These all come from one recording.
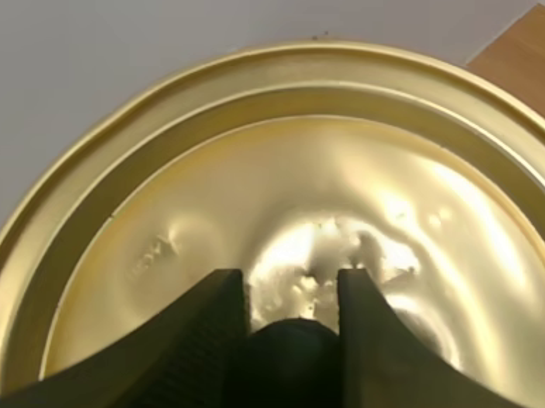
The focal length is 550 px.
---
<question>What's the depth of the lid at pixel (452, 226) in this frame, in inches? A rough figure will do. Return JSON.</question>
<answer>{"answer_in": 5}</answer>
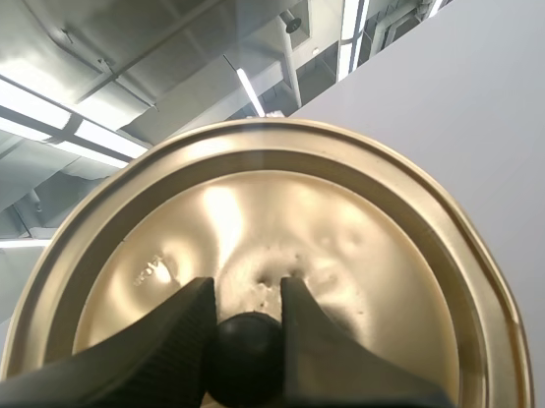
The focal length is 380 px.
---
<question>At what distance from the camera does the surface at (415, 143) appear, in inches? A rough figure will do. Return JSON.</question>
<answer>{"answer_in": 17}</answer>
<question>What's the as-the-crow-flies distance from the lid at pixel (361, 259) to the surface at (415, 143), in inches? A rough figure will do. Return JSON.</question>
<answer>{"answer_in": 14}</answer>
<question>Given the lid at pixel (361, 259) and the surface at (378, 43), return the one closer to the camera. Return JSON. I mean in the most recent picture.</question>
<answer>{"answer": "lid at pixel (361, 259)"}</answer>
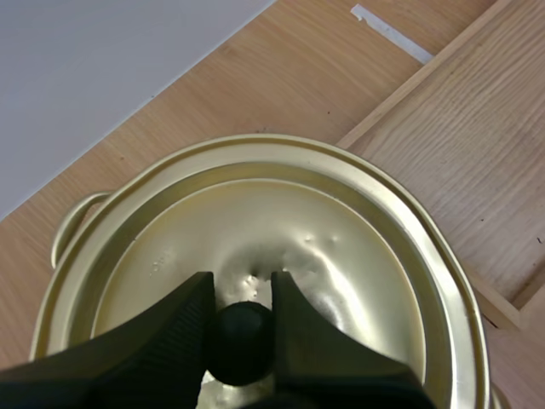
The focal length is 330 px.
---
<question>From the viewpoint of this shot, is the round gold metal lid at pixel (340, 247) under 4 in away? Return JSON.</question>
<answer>{"answer": false}</answer>
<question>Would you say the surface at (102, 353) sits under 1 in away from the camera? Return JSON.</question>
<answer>{"answer": false}</answer>
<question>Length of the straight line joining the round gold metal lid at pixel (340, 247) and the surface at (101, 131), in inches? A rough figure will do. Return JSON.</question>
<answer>{"answer_in": 9}</answer>
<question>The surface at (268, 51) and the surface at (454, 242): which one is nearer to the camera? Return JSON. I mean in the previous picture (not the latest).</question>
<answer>{"answer": "surface at (454, 242)"}</answer>
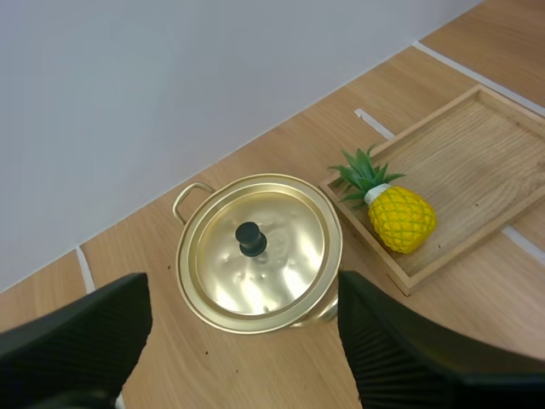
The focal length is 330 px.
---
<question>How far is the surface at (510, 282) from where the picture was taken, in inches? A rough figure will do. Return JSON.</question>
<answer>{"answer_in": 13}</answer>
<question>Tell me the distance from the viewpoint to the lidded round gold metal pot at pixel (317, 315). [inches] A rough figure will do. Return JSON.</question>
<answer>{"answer_in": 10}</answer>
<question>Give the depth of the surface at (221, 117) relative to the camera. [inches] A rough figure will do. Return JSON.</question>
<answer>{"answer_in": 18}</answer>
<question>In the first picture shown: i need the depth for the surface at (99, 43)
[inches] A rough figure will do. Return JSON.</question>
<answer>{"answer_in": 14}</answer>
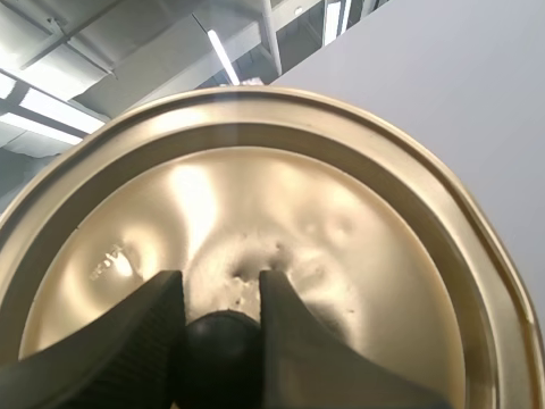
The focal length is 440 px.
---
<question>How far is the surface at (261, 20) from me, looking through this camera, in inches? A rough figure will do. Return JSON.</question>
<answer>{"answer_in": 102}</answer>
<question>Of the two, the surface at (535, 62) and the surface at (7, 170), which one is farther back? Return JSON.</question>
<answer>{"answer": "surface at (7, 170)"}</answer>
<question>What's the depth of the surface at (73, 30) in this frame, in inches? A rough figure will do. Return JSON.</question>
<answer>{"answer_in": 77}</answer>
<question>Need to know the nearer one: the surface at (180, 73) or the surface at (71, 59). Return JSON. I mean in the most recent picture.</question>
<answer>{"answer": "surface at (71, 59)"}</answer>
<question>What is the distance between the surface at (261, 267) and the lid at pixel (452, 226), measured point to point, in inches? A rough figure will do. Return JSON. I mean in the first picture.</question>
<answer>{"answer_in": 2}</answer>
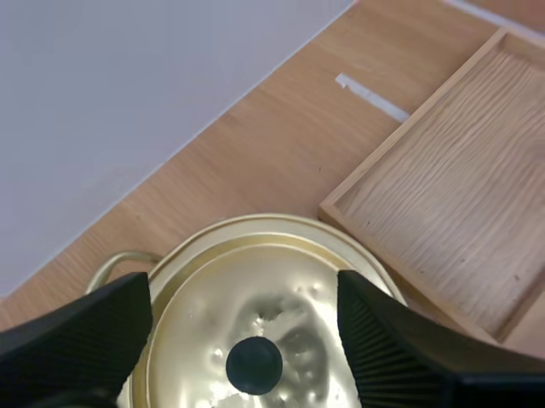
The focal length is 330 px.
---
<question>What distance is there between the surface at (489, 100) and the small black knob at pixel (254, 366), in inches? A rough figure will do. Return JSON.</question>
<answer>{"answer_in": 12}</answer>
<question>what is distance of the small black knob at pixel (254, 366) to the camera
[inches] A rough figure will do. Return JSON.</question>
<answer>{"answer_in": 6}</answer>
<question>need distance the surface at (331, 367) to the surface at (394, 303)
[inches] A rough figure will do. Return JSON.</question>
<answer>{"answer_in": 4}</answer>
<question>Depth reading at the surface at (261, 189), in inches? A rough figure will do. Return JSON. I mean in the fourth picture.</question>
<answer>{"answer_in": 14}</answer>
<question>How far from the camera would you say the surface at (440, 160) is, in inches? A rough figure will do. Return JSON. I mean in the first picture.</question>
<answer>{"answer_in": 5}</answer>
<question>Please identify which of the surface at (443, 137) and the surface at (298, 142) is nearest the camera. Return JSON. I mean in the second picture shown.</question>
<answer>{"answer": "surface at (298, 142)"}</answer>
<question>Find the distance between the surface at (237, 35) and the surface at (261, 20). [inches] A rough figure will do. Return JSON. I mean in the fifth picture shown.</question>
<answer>{"answer_in": 7}</answer>
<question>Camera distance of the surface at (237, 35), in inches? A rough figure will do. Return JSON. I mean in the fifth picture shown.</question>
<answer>{"answer_in": 103}</answer>
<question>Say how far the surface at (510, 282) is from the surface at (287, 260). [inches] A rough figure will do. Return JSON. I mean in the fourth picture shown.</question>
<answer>{"answer_in": 9}</answer>
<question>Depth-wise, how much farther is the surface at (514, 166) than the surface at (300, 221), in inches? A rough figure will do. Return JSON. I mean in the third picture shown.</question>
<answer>{"answer_in": 4}</answer>
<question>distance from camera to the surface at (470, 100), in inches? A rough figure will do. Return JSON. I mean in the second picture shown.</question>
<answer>{"answer_in": 17}</answer>
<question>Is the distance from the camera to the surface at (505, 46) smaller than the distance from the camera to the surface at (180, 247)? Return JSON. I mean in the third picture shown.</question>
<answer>{"answer": false}</answer>
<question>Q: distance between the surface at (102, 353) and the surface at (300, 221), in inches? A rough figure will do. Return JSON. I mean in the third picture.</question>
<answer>{"answer_in": 4}</answer>
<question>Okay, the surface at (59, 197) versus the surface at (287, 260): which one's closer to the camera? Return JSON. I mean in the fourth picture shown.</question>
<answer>{"answer": "surface at (287, 260)"}</answer>
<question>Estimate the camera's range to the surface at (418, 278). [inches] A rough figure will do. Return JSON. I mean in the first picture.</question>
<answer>{"answer_in": 5}</answer>
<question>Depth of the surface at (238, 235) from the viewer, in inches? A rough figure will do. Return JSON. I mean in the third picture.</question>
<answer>{"answer_in": 6}</answer>
